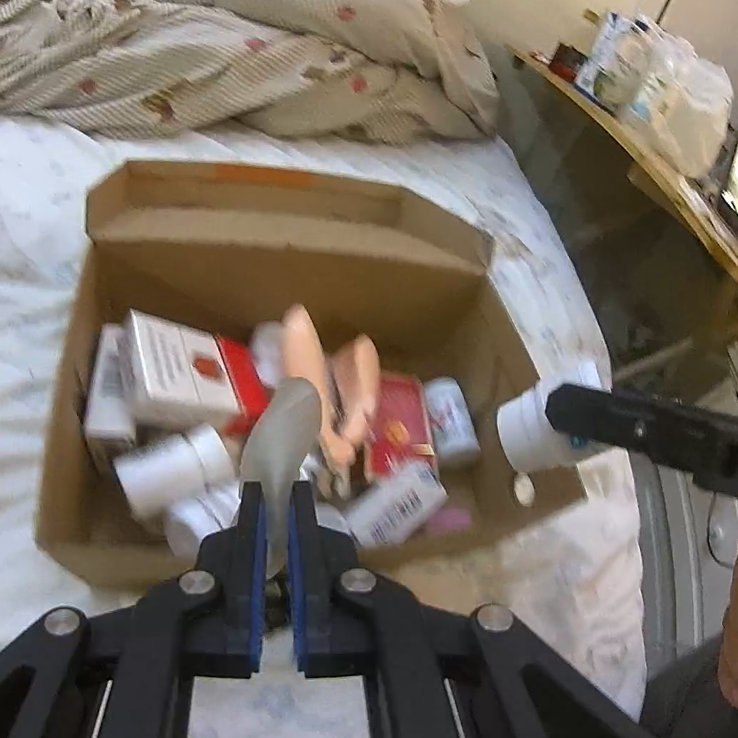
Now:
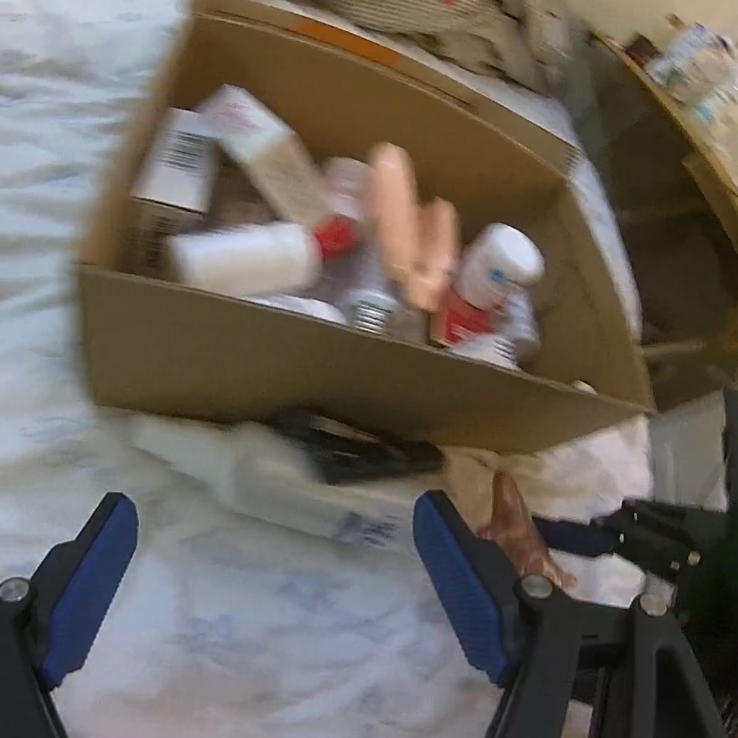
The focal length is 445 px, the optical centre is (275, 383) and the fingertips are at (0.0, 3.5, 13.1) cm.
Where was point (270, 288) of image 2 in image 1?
[196, 489]
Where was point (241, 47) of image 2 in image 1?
[142, 259]
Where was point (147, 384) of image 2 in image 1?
[118, 577]
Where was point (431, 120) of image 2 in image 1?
[331, 271]
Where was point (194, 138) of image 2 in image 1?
[122, 358]
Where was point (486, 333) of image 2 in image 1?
[418, 459]
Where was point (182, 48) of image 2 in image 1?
[91, 273]
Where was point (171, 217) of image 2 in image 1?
[114, 441]
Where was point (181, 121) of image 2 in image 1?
[111, 341]
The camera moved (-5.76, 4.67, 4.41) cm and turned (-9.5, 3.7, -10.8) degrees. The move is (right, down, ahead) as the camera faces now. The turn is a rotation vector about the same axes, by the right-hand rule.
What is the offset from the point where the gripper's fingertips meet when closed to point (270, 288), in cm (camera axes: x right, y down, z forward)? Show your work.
Match in image 1: (196, 489)
Lens distortion: small
Corrected for the turn = (196, 489) rotated by (9.5, -3.7, 10.8) degrees = (157, 396)
Shift in x = 157 − 270 = -113 px
Pixels from centre = 157 − 275 = -118 px
Depth = (focal length × move right − pixels from centre × move ahead) / shift = (445 × (-5.76) − (-118) × 4.41) / (-113) = (-2563.2 − (-520.38)) / (-113) = -2042.82 / (-113) = 18.1 cm
Right of the camera = (x − centre x) × depth / focal length = (270 − 275) × 18.1 / 445 = -0.2 cm
Down from the camera = (y − centre y) × depth / focal length = (288 − 383) × 18.1 / 445 = -3.9 cm
From the fingertips = (right, down, depth) − fingertips = (-0.2, -3.9, 18.1) − (0.0, 3.5, 13.1) = (-0.2, -7.4, 5.0) cm
If I closed now, would that point be between the fingertips? no
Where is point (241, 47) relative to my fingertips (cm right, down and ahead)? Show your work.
Match in image 1: (142, 259)
Lens distortion: noticeable, but triangulation still works here
Corrected for the turn = (142, 259) rotated by (9.5, -3.7, 10.8) degrees = (135, 143)
Shift in x = 135 − 241 = -106 px
Pixels from centre = 135 − 275 = -140 px
Depth = (focal length × move right − pixels from centre × move ahead) / shift = (445 × (-5.76) − (-140) × 4.41) / (-106) = (-2563.2 − (-617.4)) / (-106) = -1945.8 / (-106) = 18.4 cm
Right of the camera ≈ -1.8 cm
Down from the camera ≈ -17.7 cm
From the fingertips = (right, down, depth) − fingertips = (-1.8, -17.7, 18.4) − (0.0, 3.5, 13.1) = (-1.8, -21.2, 5.3) cm
If I closed now, would that point be between the fingertips? no
